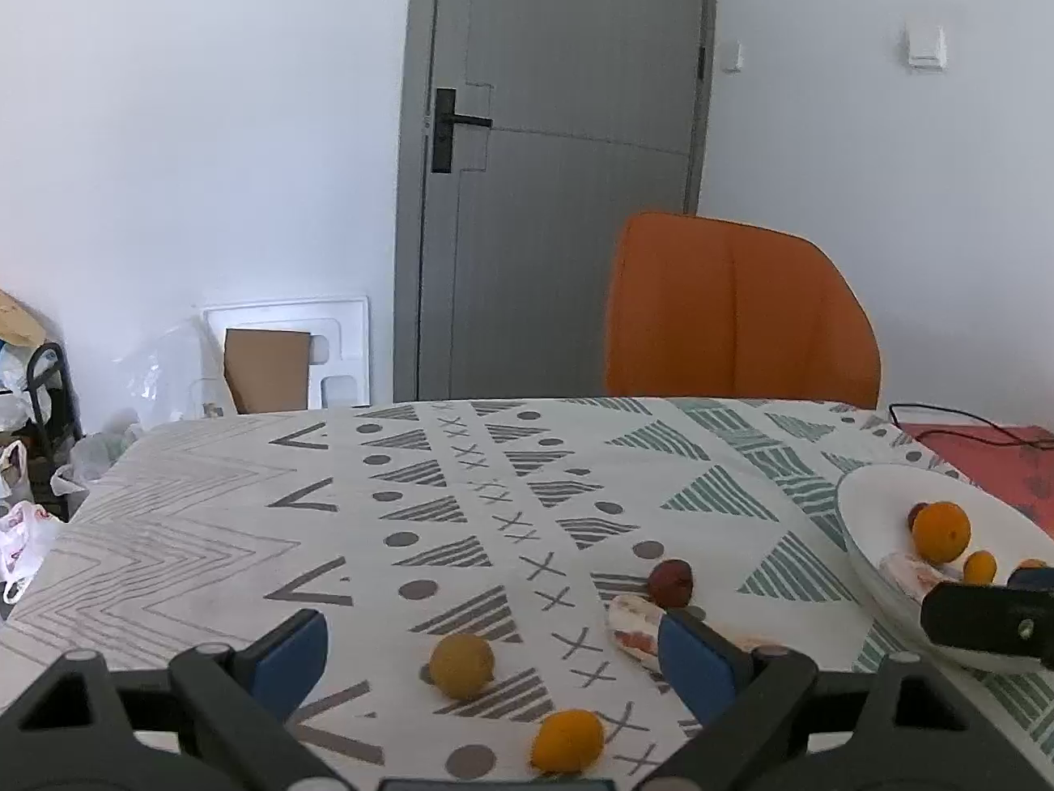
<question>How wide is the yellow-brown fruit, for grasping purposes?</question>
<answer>1.1 inches</answer>
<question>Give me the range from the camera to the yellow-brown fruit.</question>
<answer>9.0 inches</answer>
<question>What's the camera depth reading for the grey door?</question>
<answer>58.7 inches</answer>
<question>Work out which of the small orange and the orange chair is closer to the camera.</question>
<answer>the small orange</answer>
